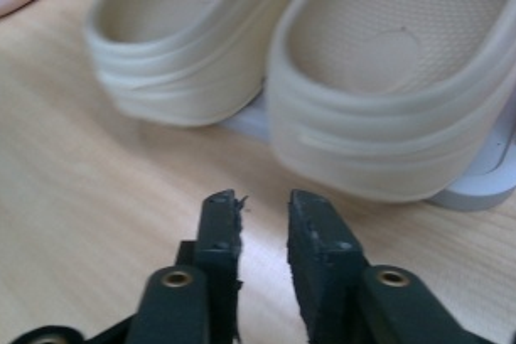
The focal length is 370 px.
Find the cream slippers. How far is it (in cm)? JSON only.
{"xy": [316, 93], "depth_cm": 11.5}
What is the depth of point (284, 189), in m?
0.18
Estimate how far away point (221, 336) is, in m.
0.08
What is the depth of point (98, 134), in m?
0.23
